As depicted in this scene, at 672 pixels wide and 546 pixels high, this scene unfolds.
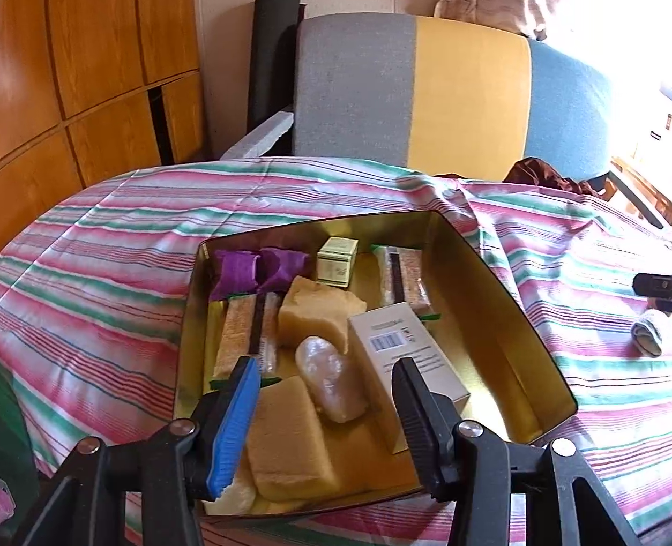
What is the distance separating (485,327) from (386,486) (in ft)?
0.603

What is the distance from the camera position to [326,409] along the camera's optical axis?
0.212m

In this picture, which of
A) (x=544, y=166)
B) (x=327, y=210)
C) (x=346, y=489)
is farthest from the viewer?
(x=544, y=166)

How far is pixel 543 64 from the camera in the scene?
2.421ft

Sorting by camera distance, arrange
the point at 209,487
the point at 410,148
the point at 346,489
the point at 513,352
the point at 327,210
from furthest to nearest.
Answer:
the point at 410,148 → the point at 327,210 → the point at 513,352 → the point at 346,489 → the point at 209,487

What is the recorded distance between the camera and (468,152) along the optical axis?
93.0 cm

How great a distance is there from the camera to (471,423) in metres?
0.076

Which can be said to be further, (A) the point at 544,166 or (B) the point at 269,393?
(A) the point at 544,166

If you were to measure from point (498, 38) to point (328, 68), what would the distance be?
1.840 ft

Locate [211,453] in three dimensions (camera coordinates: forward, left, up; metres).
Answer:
(0.066, 0.030, -0.043)

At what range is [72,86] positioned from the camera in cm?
55.4

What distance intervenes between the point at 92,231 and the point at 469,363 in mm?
587

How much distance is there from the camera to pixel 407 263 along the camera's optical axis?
0.339 metres

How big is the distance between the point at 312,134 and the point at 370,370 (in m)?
0.950

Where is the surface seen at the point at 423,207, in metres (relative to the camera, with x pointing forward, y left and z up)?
(0.476, -0.131, 0.098)

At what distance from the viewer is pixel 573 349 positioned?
272 millimetres

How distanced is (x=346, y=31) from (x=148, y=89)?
2.263ft

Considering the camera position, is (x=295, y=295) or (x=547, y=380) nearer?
(x=547, y=380)

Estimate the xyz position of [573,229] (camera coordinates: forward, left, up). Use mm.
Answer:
(451, -405, 76)

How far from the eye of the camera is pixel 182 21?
0.907 metres

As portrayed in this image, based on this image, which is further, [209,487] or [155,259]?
[155,259]

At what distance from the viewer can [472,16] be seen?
0.806m

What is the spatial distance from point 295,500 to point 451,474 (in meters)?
0.146
